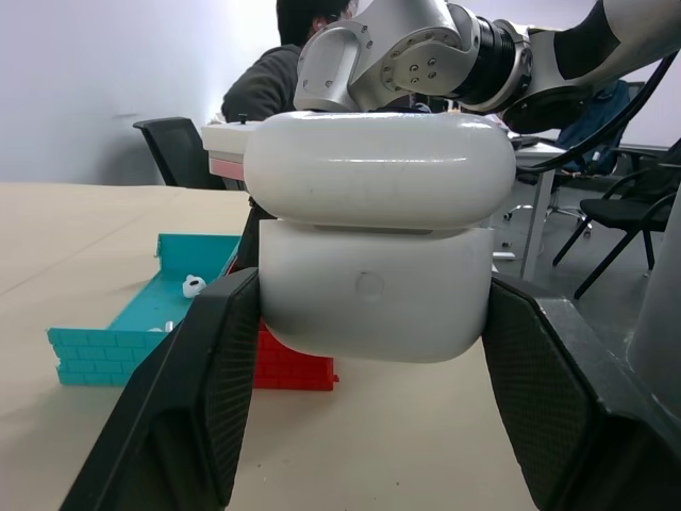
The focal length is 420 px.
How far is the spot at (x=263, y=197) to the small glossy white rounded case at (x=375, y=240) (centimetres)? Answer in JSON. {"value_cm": 2.4}
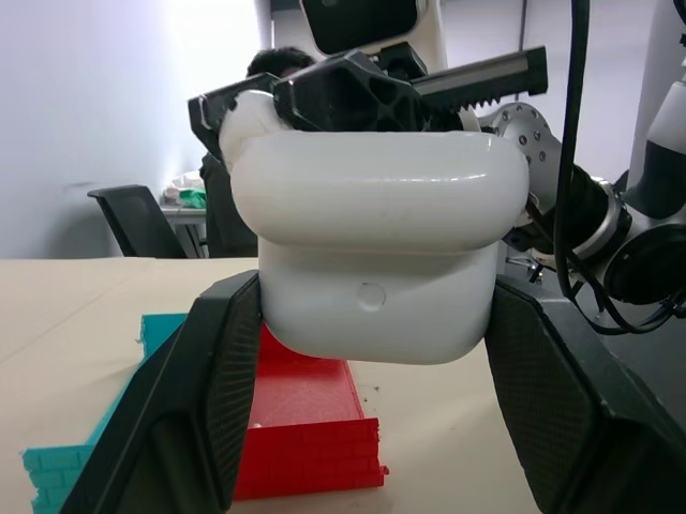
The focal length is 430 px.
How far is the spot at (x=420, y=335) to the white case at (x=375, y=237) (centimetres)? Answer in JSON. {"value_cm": 2.4}
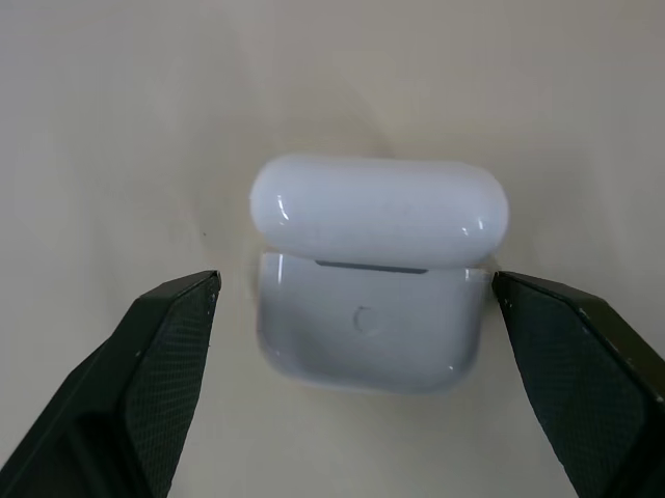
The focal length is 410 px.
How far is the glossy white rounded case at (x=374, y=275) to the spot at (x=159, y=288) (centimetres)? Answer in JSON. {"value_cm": 4.3}
